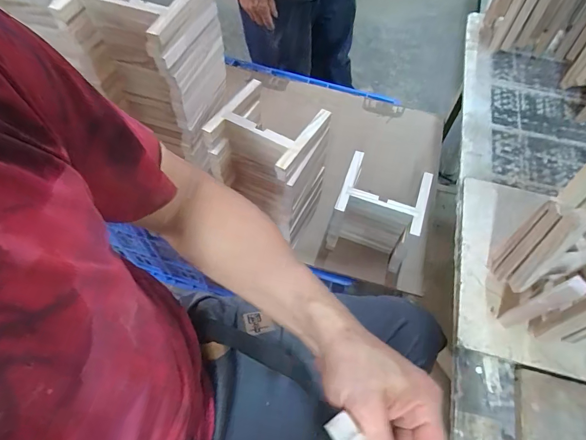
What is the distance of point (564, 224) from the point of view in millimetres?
367

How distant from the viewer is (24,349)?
0.184 m

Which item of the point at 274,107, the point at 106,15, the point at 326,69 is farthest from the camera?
the point at 326,69

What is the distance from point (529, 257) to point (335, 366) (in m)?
0.297

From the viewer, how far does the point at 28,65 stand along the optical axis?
0.678 ft

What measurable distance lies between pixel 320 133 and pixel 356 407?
0.462 metres

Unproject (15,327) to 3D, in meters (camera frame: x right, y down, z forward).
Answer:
(-0.128, 0.050, 0.180)

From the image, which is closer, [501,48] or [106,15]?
[106,15]

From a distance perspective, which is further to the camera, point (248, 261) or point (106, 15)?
point (106, 15)

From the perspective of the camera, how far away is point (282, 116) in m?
1.108

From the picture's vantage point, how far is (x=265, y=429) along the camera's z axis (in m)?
0.478

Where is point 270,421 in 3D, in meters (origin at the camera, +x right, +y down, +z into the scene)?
(-0.027, 0.256, 0.481)

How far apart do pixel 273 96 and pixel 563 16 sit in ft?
2.339

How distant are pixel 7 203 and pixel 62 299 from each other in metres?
0.056

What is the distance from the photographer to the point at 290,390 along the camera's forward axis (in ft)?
1.618

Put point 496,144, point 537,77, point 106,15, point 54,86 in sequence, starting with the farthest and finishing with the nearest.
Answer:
1. point 537,77
2. point 496,144
3. point 106,15
4. point 54,86

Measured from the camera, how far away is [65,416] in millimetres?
212

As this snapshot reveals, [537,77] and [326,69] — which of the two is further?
[326,69]

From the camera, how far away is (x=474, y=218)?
0.592 m

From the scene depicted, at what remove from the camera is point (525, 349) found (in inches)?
18.96

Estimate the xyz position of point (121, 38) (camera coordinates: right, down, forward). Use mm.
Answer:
(-247, -263, 543)

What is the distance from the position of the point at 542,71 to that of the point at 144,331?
36.35 inches

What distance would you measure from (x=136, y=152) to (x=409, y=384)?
26.8 centimetres
